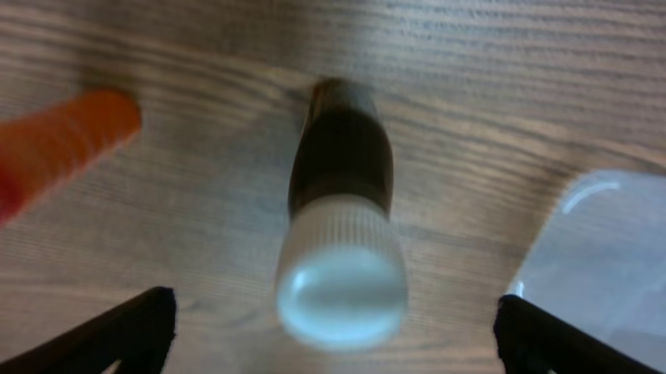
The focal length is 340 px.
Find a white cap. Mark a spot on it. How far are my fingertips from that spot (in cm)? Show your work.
Where the fingertips would meet: pixel (331, 307), depth ≈ 9.5 cm
White cap: pixel (340, 285), depth ≈ 6.8 cm
Ahead = object depth - fingertip depth = 6.8 - 9.5 = -2.7 cm
Right of the fingertips ≈ 0.2 cm
Down from the fingertips ≈ -1.4 cm
Total distance = √(ahead² + right² + down²) = √((-2.7)² + 0.2² + (-1.4)²) = 3.0 cm
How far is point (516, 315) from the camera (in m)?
0.09
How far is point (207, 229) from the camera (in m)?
0.20
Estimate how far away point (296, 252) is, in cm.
6.9
